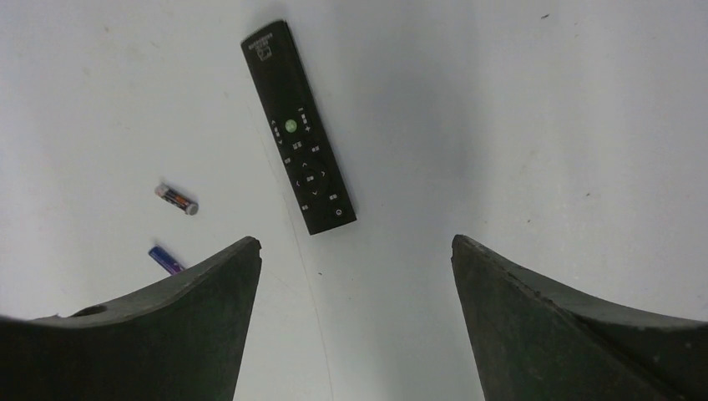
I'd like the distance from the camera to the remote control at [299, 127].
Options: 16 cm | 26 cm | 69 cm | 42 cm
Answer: 26 cm
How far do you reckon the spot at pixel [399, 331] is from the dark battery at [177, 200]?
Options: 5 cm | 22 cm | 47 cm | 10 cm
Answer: 22 cm
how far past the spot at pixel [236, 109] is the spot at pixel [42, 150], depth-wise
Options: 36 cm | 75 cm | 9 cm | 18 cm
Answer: 9 cm
